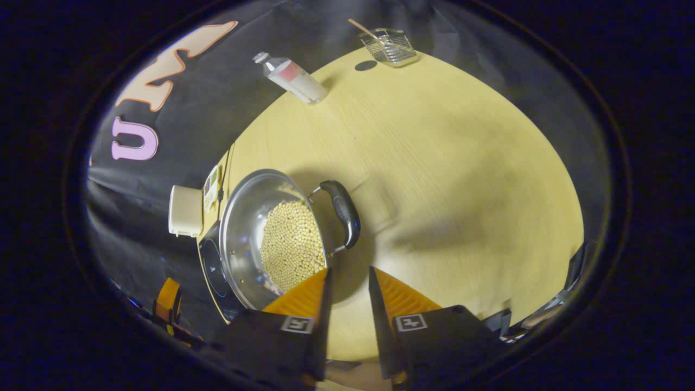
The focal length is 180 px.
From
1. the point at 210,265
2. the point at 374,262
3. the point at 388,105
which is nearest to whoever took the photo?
the point at 374,262

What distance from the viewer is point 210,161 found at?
53.0 centimetres

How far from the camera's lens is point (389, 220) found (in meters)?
0.215

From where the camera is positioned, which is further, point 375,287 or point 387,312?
point 375,287

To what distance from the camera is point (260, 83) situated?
1.133 feet

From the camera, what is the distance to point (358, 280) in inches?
8.56

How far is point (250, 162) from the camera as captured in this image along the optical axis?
41.5cm

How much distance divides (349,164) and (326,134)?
9.2cm

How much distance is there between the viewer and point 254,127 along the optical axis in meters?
0.455

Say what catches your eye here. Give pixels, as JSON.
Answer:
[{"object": "pot handle", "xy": [343, 212]}]

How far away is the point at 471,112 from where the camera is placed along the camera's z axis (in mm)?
177

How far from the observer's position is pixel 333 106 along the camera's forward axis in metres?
0.304

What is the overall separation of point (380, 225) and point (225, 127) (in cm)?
60.2

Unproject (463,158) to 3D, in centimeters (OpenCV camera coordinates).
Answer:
(14.7, -6.0, 18.1)

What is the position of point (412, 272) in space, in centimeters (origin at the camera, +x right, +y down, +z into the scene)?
(7.9, 10.2, 18.8)

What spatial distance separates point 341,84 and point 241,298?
0.544 metres

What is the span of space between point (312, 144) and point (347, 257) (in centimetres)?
23.1

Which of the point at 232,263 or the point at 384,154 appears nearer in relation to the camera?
the point at 384,154
